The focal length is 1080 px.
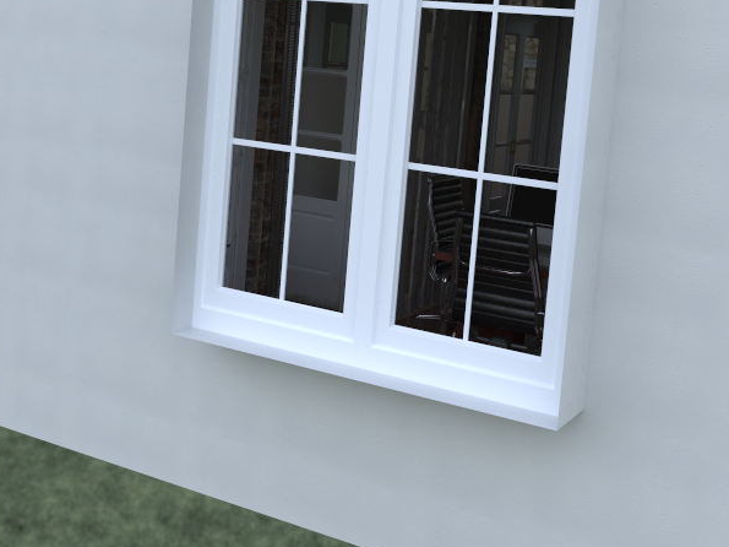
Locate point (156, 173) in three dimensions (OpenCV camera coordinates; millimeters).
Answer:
(-835, -399, 4340)

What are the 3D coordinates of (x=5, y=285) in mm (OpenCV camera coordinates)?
(-1581, 48, 4838)

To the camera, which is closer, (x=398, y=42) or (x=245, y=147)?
(x=398, y=42)

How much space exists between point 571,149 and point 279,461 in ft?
5.57

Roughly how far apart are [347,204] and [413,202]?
3533 millimetres

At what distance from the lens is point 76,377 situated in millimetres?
4696

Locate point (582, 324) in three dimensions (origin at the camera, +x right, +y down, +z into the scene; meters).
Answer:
(0.68, 0.16, 3.44)

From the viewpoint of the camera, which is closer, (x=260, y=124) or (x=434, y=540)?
(x=434, y=540)

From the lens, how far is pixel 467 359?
3645 millimetres

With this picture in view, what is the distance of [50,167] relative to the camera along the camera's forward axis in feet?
15.1

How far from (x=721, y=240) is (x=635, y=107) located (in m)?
0.48

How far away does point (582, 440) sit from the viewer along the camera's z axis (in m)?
3.62

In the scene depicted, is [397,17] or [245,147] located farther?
[245,147]

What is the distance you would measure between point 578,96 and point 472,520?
1518 mm

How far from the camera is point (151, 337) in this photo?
14.6 feet

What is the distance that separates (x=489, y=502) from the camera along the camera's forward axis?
382 centimetres

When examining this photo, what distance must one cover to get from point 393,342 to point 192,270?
0.86 m

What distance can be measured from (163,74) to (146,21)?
229 millimetres

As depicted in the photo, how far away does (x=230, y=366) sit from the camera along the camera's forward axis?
4282 mm

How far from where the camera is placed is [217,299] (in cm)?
412

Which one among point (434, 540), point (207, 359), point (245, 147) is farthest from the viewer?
point (245, 147)

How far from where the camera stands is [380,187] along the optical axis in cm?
369

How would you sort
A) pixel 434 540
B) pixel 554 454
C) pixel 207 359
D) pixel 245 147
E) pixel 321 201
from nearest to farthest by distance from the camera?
1. pixel 554 454
2. pixel 434 540
3. pixel 207 359
4. pixel 245 147
5. pixel 321 201
